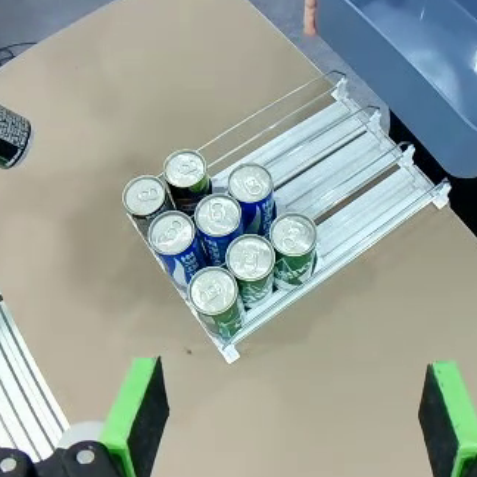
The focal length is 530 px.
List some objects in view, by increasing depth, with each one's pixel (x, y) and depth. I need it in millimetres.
1. green soda can: [212, 292], 540 mm
2. green soda can: [251, 258], 554 mm
3. blue soda can: [172, 234], 564 mm
4. green soda can: [293, 236], 565 mm
5. blue soda can: [218, 223], 569 mm
6. blue soda can: [251, 184], 589 mm
7. white metal rack: [329, 158], 758 mm

